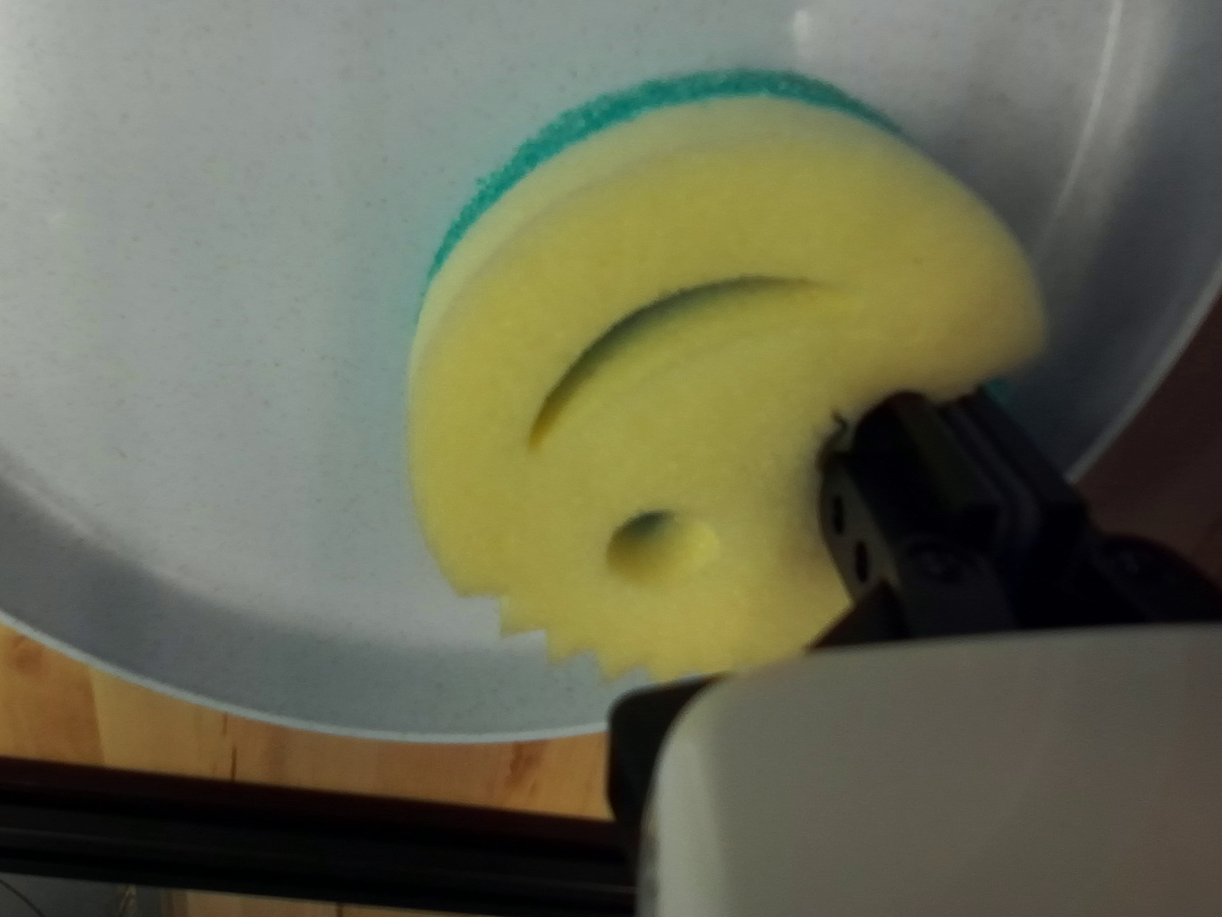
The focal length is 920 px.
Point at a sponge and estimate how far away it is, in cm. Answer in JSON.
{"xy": [797, 208], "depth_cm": 12.6}
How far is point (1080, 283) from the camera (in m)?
0.157
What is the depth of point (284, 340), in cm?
17.0
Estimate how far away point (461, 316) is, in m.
0.133
